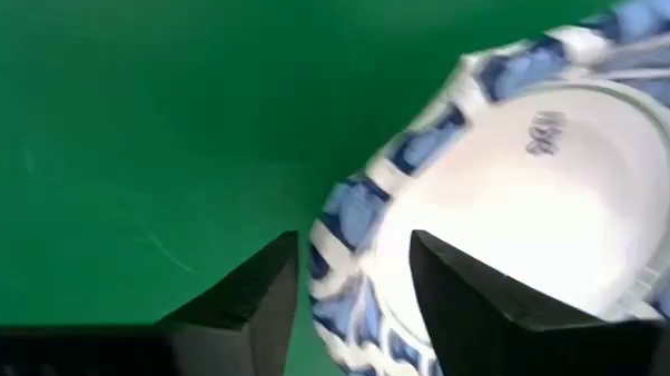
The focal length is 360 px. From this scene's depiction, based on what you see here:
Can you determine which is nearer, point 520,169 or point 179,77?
point 179,77

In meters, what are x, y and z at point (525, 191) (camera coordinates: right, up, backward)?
(0.079, -0.002, -0.150)

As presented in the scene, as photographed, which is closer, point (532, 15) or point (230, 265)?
point (532, 15)

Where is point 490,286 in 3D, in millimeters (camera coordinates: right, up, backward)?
(31, -20, -72)

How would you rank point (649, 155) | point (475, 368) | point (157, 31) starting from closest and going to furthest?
point (475, 368) < point (157, 31) < point (649, 155)

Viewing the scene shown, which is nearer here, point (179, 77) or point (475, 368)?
point (475, 368)

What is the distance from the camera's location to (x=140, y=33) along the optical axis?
0.381ft

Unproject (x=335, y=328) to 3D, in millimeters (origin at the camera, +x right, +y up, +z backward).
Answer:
(0, -47, -121)

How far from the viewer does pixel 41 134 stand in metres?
0.127

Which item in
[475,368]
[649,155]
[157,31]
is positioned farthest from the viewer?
[649,155]

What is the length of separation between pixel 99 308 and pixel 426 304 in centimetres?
15.4

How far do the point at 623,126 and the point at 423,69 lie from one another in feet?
0.263

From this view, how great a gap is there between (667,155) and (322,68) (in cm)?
13.8

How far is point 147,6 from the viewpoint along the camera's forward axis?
0.113 meters

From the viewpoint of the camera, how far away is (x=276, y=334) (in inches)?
2.96

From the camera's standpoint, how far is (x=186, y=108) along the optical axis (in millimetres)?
128

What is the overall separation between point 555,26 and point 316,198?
10.6 centimetres

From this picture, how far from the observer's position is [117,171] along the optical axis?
0.136m

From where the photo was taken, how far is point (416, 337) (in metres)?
0.167

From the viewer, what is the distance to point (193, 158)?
0.447 ft

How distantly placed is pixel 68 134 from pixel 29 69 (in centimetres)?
2.3

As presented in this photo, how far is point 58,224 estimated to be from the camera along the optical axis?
0.473ft
